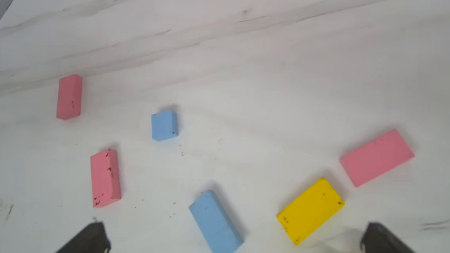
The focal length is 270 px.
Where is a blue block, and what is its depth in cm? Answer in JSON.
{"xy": [223, 240], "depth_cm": 26.6}
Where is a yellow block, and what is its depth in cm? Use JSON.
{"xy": [316, 205], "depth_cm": 25.5}
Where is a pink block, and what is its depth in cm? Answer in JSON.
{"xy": [387, 152], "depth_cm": 25.6}
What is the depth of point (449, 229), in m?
0.236
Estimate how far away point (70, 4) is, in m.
0.486
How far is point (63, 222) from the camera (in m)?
0.334
